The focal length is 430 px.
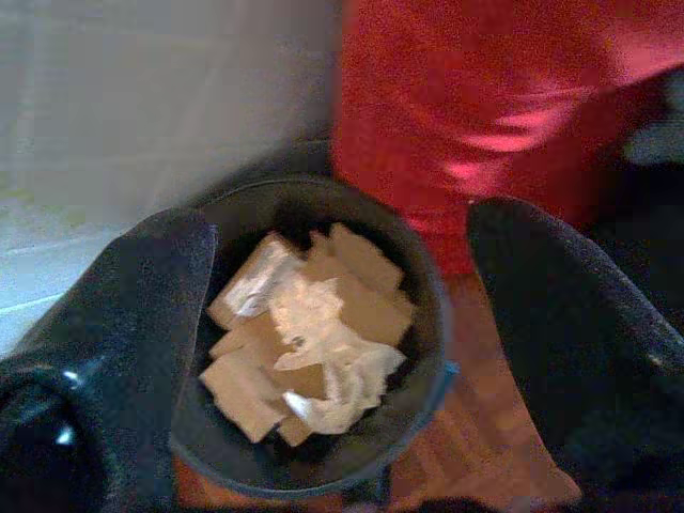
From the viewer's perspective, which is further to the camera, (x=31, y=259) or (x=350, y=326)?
(x=350, y=326)

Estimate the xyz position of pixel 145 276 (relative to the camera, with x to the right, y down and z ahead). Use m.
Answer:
(-0.031, 0.004, 0.068)

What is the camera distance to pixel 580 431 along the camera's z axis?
0.066 metres

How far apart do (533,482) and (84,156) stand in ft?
2.043

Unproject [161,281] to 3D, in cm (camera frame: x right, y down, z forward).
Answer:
(-2.9, 0.5, 7.0)

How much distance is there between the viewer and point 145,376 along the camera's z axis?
6.2 centimetres

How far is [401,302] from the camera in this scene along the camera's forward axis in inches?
16.62

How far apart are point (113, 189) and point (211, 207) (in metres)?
0.116

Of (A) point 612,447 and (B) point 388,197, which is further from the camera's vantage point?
(B) point 388,197

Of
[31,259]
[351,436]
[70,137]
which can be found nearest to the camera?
[70,137]

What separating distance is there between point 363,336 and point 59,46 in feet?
1.072

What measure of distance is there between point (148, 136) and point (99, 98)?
0.051 m

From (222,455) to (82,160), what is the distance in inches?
10.36

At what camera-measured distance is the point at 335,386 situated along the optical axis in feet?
1.383

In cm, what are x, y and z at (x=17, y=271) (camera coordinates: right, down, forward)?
(-24.4, 1.6, 32.5)

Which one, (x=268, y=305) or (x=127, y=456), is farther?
(x=268, y=305)

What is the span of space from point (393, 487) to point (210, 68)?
535mm

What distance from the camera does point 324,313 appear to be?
1.435ft

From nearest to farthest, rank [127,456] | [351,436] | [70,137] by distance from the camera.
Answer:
[127,456], [70,137], [351,436]

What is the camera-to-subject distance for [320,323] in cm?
43.6

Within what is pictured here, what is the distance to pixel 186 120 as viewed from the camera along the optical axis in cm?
28.8

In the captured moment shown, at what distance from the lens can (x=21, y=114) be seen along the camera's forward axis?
0.209 m

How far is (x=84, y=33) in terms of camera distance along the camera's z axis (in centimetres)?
19.1
